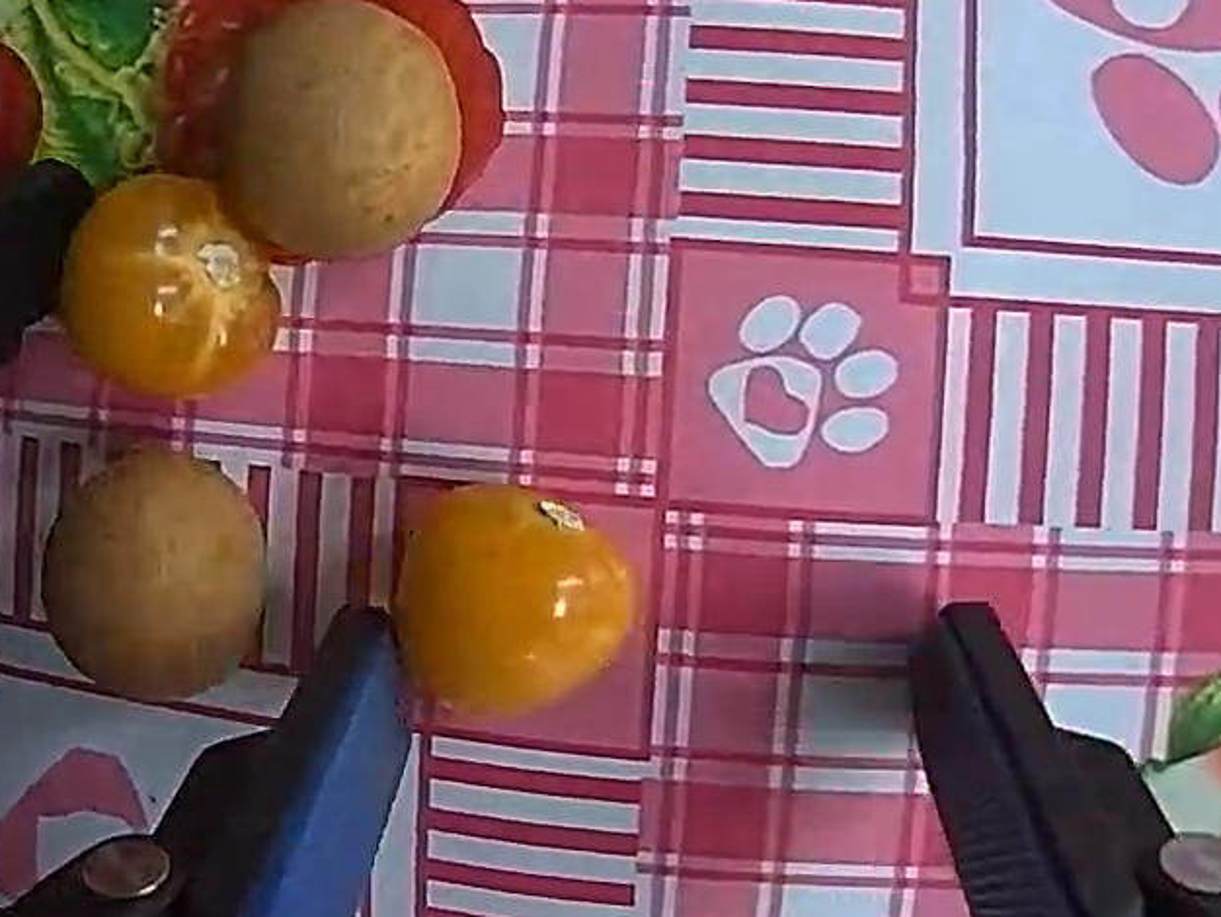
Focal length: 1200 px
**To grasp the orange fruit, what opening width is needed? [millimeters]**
24 millimetres.

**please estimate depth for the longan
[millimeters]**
112 millimetres.

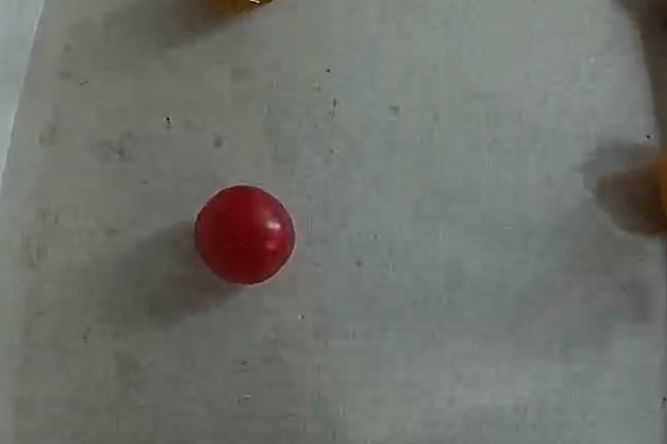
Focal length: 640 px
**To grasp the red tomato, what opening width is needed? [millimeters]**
21 millimetres.

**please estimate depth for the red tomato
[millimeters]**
126 millimetres.

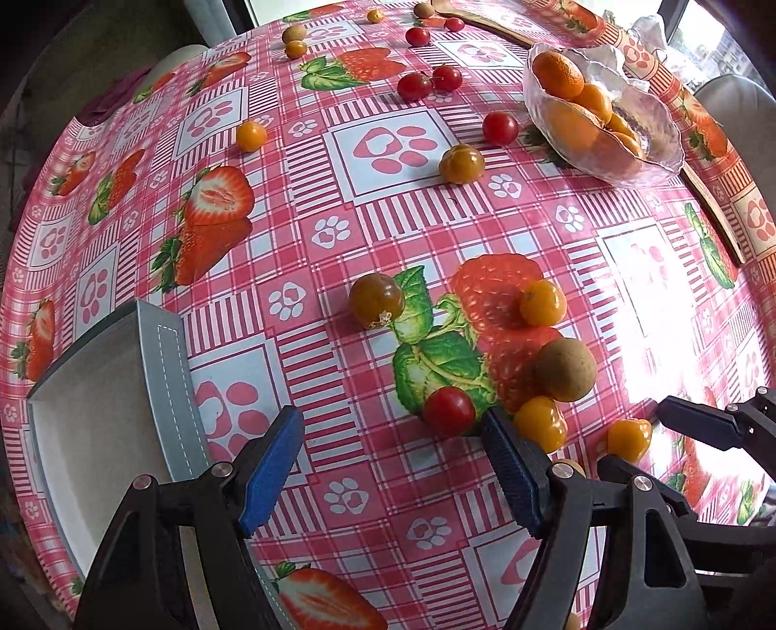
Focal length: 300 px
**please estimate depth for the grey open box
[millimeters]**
108 millimetres.

